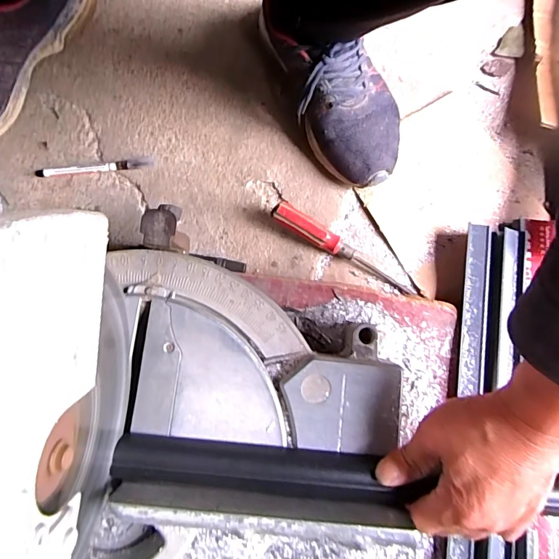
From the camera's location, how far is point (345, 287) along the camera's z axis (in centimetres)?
45.9

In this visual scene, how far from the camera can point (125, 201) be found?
51.8cm

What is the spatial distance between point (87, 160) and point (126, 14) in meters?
0.216

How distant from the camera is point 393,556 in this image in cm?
42.4

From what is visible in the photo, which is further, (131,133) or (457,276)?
(131,133)

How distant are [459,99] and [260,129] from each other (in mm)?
261

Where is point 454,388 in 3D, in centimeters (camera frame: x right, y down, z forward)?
(18.6, 11.5, 44.1)

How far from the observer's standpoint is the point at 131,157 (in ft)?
1.720

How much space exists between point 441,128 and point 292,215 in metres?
0.228

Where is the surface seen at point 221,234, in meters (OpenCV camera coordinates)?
(-0.068, -0.054, 0.505)

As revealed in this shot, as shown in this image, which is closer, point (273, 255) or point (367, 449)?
point (367, 449)

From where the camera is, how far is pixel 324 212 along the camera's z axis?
0.503 meters

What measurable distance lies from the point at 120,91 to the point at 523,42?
0.530m

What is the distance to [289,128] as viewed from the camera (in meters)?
0.525

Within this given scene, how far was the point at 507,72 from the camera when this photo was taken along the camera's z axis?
52.6 cm

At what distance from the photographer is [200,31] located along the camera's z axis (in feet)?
1.821

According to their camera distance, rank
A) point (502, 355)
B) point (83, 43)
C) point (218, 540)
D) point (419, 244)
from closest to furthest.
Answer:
point (218, 540) < point (502, 355) < point (419, 244) < point (83, 43)

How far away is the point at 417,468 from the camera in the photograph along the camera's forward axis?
335 millimetres

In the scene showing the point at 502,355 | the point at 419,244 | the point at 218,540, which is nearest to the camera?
the point at 218,540

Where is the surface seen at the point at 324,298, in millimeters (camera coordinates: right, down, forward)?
(51, 20, 462)

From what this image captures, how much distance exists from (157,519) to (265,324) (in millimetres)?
175

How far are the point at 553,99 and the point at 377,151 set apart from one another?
9.13 inches
